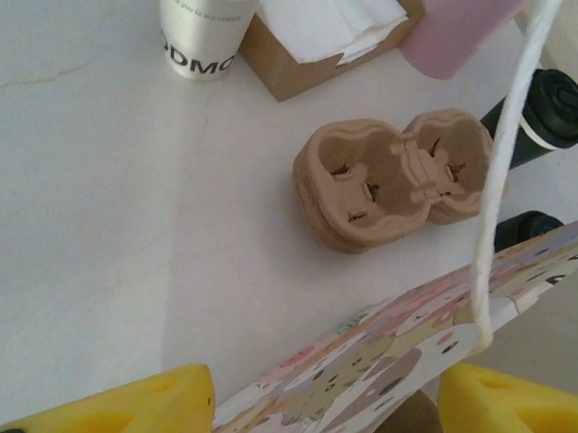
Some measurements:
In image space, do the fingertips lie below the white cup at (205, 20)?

Yes.

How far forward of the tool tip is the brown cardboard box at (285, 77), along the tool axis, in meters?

About 0.341 m, forward only.

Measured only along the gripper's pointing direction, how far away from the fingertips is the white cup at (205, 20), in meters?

Approximately 0.279 m.

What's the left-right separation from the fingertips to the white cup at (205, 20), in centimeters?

My estimate is 9.1 cm left.

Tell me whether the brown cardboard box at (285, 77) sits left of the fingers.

Yes.

